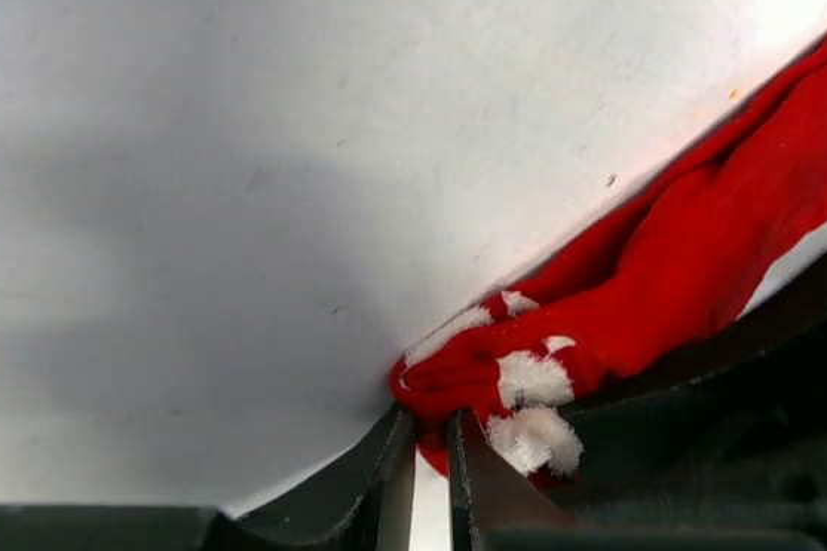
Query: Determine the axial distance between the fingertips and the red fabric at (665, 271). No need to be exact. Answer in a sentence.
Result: In the pointing direction, the distance still to close between the jaws and the red fabric at (665, 271) is 4 cm.
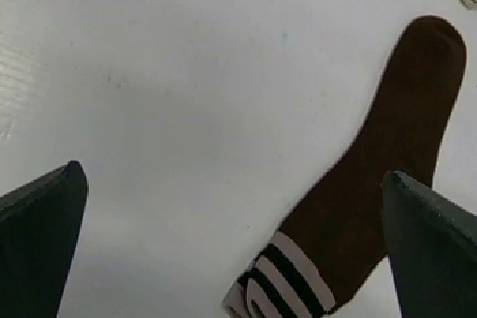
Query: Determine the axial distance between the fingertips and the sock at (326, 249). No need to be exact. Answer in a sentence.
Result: In the pointing direction, the distance still to close between the jaws and the sock at (326, 249) is 9 cm.
